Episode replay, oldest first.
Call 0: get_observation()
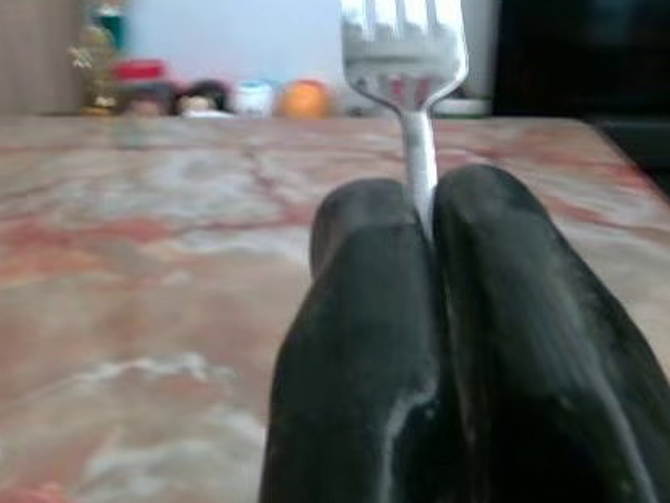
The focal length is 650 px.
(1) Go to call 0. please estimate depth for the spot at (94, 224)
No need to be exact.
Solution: 50 centimetres.
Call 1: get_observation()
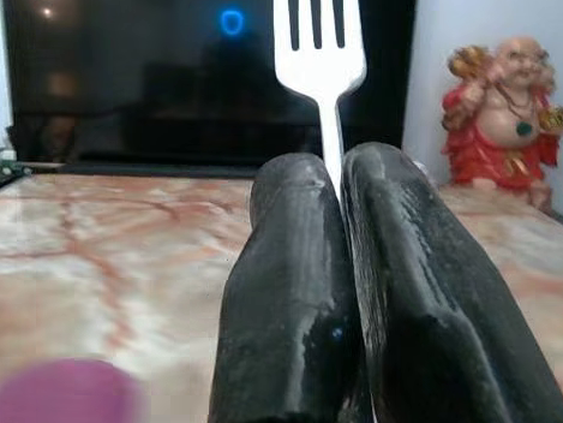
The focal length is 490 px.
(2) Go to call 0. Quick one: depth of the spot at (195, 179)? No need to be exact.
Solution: 60 centimetres.
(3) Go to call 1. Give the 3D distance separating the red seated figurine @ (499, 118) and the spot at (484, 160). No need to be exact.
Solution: 11 centimetres.
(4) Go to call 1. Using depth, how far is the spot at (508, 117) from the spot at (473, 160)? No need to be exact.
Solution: 13 centimetres.
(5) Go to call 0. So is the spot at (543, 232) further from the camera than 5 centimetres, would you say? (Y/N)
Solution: Y.
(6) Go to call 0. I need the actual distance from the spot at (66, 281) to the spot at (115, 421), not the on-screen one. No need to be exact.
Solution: 16 centimetres.
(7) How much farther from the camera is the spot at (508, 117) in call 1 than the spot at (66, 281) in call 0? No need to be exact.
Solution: 79 centimetres.
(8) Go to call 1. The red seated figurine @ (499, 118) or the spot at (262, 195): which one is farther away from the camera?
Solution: The red seated figurine @ (499, 118).
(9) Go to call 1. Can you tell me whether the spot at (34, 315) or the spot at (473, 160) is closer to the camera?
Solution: The spot at (34, 315).
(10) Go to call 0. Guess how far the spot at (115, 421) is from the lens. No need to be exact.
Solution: 30 centimetres.
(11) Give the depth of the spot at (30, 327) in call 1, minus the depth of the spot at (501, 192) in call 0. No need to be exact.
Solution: 33 centimetres.
